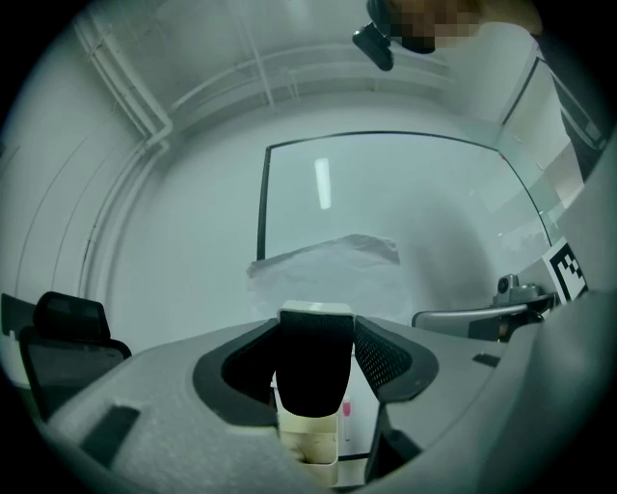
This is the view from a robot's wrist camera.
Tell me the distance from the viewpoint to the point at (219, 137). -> 123.6 cm
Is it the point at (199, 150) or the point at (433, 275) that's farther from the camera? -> the point at (199, 150)
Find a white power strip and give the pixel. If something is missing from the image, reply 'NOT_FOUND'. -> NOT_FOUND
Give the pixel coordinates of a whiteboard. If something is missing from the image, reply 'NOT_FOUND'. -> (406, 192)
